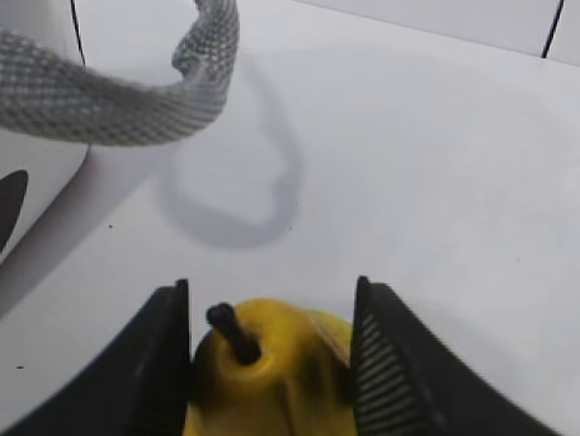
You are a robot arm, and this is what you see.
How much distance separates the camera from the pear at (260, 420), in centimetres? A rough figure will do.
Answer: Approximately 11 centimetres.
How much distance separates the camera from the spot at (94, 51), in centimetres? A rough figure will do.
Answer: Approximately 42 centimetres.
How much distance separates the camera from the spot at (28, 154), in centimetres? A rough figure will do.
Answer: Approximately 22 centimetres.
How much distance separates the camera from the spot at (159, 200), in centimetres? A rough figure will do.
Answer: Approximately 29 centimetres.
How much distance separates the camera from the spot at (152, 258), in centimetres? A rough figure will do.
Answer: Approximately 26 centimetres.
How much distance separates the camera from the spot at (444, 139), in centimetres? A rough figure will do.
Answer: Approximately 34 centimetres.
